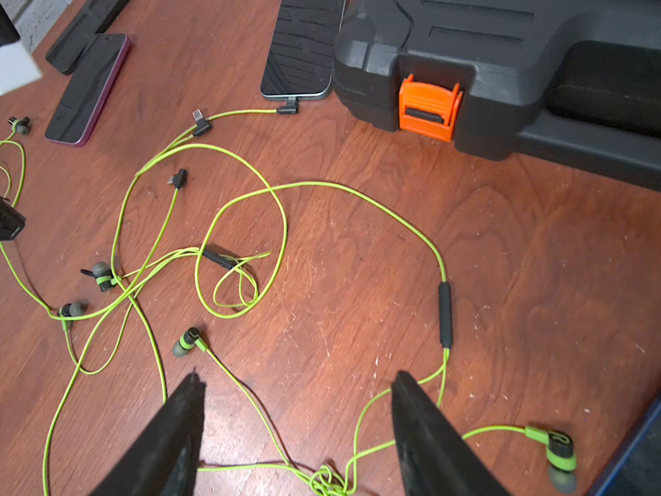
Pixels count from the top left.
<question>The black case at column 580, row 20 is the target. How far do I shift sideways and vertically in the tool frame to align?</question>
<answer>Right by 13.7 cm, up by 9.2 cm</answer>
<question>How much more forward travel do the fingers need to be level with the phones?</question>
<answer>28.5 cm</answer>
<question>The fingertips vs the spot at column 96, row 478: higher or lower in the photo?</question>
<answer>Higher</answer>
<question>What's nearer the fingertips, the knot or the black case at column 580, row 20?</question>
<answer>The knot</answer>
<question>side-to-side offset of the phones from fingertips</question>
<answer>Right by 0.3 cm</answer>
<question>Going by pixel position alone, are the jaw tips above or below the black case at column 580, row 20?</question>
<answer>Below</answer>
